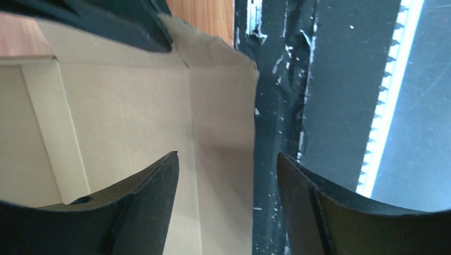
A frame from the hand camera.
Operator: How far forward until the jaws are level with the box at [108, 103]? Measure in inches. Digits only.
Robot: 3.7
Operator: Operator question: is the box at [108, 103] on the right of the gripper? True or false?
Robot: False
